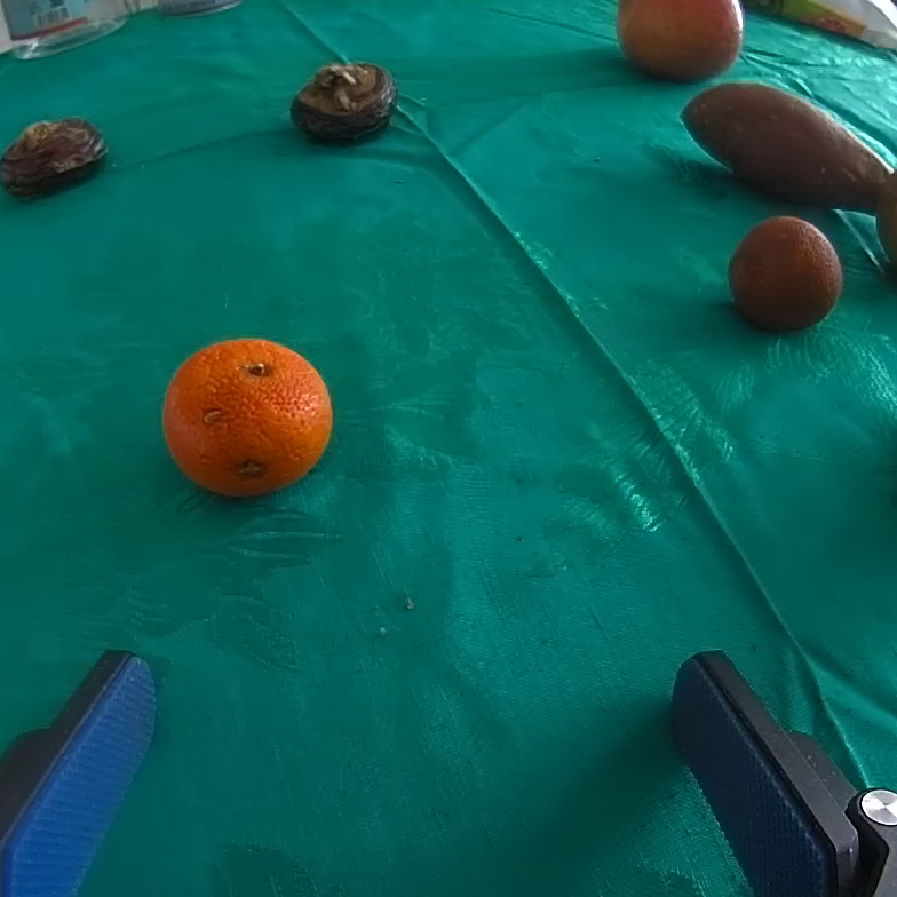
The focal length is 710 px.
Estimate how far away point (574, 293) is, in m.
0.184
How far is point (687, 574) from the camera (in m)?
0.129
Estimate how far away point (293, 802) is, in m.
0.105
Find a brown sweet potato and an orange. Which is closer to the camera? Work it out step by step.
Brown sweet potato: at (768, 135), depth ~ 20.6 cm
Orange: at (246, 414), depth ~ 12.9 cm
Depths: 12.9 < 20.6
Answer: orange
